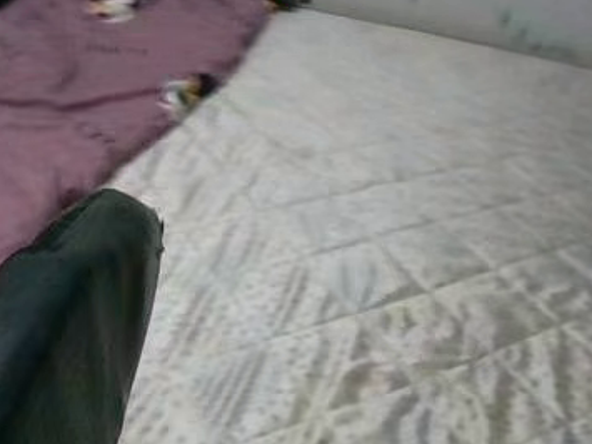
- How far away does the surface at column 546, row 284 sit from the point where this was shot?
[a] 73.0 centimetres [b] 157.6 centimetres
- [a]
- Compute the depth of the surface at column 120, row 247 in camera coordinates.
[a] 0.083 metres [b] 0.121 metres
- [a]
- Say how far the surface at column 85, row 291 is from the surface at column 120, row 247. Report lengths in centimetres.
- 1.2 centimetres.
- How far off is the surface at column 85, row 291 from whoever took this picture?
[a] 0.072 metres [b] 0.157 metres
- [a]
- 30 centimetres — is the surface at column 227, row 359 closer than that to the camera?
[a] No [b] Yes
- [a]
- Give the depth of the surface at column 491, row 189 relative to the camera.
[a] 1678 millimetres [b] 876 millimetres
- [b]
